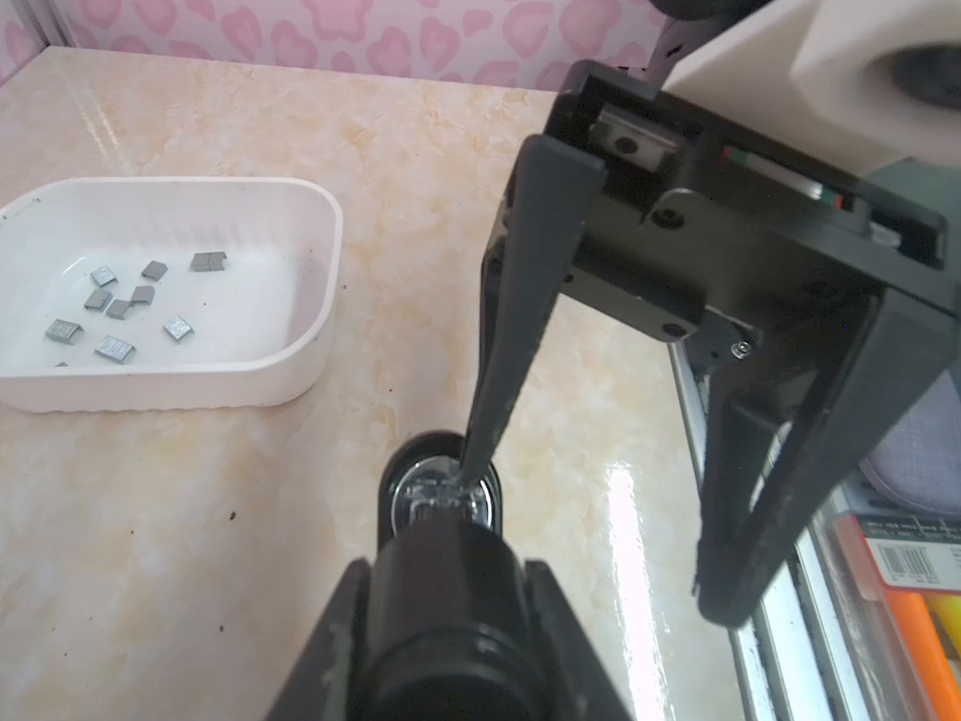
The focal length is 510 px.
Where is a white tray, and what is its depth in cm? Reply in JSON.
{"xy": [256, 311], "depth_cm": 39.2}
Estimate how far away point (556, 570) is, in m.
0.292
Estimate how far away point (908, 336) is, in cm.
11.1
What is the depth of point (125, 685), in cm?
25.3
